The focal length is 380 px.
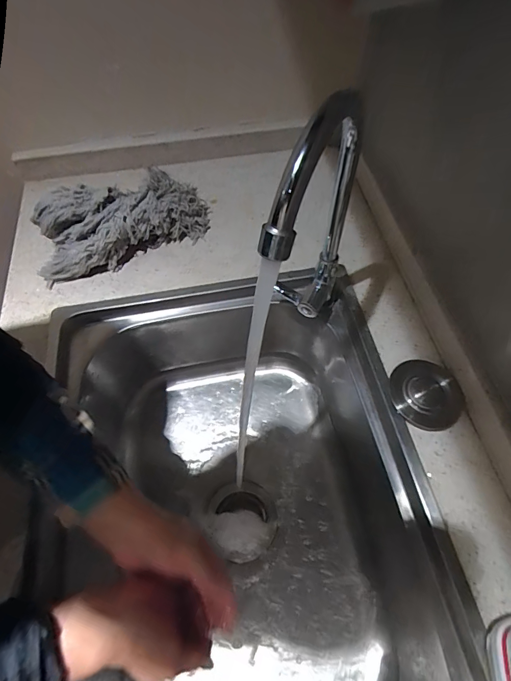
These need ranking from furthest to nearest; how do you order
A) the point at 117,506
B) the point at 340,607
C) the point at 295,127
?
the point at 295,127 → the point at 340,607 → the point at 117,506

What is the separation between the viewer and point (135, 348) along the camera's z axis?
563 millimetres

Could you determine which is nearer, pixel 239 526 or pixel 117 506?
pixel 117 506

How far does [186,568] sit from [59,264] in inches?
17.06

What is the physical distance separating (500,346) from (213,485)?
43.5 cm

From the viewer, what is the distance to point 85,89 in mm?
634

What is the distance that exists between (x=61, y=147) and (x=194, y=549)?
2.187 feet

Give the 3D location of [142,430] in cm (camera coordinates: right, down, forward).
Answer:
(-18.5, 14.7, 62.3)

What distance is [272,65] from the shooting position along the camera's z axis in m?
0.582

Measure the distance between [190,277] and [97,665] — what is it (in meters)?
0.442

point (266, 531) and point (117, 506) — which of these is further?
point (266, 531)

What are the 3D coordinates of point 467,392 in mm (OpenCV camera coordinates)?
(250, 62, 452)

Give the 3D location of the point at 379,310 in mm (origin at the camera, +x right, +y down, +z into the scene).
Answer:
(171, -42, 529)

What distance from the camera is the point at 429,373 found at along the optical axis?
18.38 inches

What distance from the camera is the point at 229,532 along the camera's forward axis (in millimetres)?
560

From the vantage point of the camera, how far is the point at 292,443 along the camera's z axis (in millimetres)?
622

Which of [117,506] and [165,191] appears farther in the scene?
[165,191]

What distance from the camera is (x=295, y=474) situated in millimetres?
601

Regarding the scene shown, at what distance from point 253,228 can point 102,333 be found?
282mm

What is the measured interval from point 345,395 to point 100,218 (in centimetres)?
47.2

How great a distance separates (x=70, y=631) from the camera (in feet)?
0.960

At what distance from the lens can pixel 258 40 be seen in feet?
1.871

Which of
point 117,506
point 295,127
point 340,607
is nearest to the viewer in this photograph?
point 117,506
